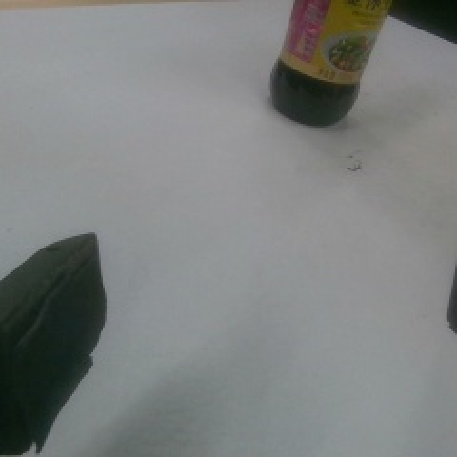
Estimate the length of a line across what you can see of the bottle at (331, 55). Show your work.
Physical size ≈ 5.3 cm
Opposite edges: (287, 40), (362, 67)
Size in the image = √((362 − 287)² + (67 − 40)²) = 80 px
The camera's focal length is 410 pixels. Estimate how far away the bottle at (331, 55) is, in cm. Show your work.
Depth = focal length × physical size / size in the image = 410 × 5.3 / 80 = 27.2 cm
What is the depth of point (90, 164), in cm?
21.8
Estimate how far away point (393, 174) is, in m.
0.276
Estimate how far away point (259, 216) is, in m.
0.216
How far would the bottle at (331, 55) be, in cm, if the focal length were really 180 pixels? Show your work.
Depth = focal length × physical size / size in the image = 180 × 5.3 / 80 = 11.9 cm
